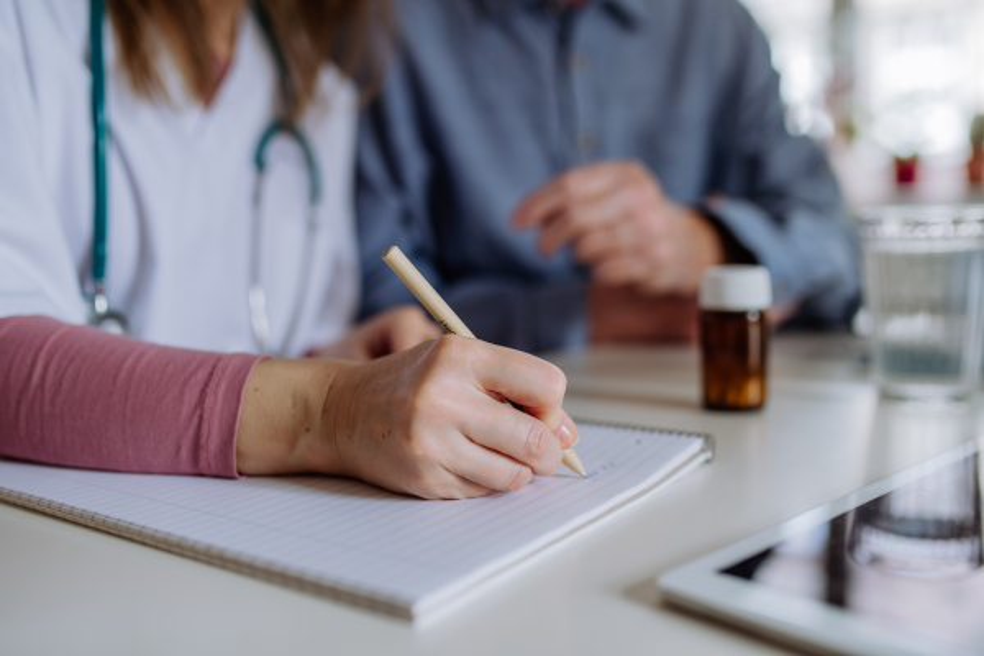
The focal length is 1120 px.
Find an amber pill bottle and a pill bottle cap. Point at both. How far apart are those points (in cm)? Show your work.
Amber pill bottle: at (735, 337), depth ≈ 63.7 cm
Pill bottle cap: at (737, 287), depth ≈ 63.0 cm
Offset across the image ≈ 2.8 cm
Depth offset = 63.7 - 63.0 = 0.7 cm
Straight-line distance = sqrt(offset across the image^2 + depth offset^2) = sqrt(2.8^2 + 0.7^2) = 2.9 cm
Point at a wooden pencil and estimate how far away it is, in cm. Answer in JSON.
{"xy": [445, 315], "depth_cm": 50.8}
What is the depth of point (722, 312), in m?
0.640
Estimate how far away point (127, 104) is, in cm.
70.3
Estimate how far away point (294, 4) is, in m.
0.827
